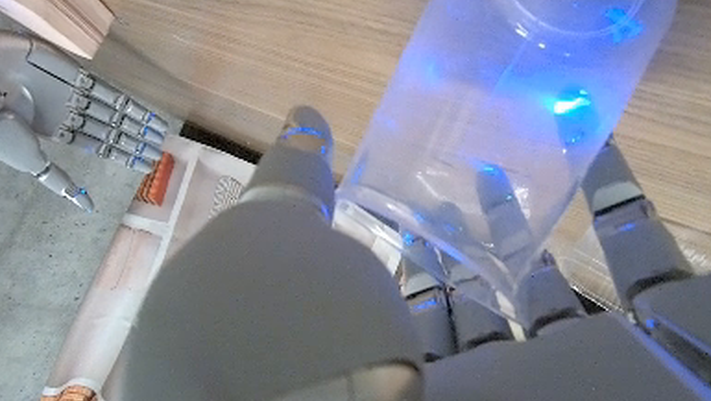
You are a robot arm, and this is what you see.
camera distance difference the spot at pixel (111, 224) vs the spot at pixel (152, 250) (cm): 14.5
depth reading for the spot at pixel (0, 198) (cm): 86.0
the spot at pixel (115, 324) distance from viewpoint (cm): 91.4
depth reading for the spot at pixel (24, 6) (cm): 36.8
